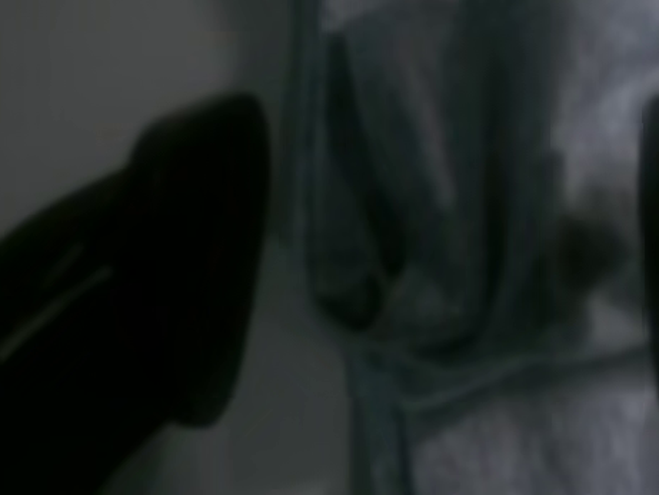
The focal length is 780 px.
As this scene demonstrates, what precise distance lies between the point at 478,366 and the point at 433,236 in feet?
0.08

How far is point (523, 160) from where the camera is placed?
0.12m

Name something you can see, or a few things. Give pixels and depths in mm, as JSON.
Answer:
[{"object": "T-shirt", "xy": [463, 211], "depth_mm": 121}]

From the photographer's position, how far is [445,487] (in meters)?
0.14

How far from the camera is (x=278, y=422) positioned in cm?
14.6

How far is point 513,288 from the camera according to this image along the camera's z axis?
0.12 m

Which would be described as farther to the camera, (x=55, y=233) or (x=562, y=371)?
(x=562, y=371)

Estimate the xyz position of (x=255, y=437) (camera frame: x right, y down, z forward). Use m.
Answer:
(-0.012, 0.033, 0.146)

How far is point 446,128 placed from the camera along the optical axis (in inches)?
4.83

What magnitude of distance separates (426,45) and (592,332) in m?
0.06

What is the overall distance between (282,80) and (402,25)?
2.5 cm

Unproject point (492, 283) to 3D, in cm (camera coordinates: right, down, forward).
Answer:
(2.6, 0.6, 12.1)

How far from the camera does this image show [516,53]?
0.394 feet

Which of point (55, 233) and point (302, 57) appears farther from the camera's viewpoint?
point (302, 57)

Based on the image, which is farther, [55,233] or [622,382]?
[622,382]

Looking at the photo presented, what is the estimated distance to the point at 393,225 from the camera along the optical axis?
0.13 m

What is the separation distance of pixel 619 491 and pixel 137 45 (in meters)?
0.12

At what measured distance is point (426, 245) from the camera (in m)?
0.12
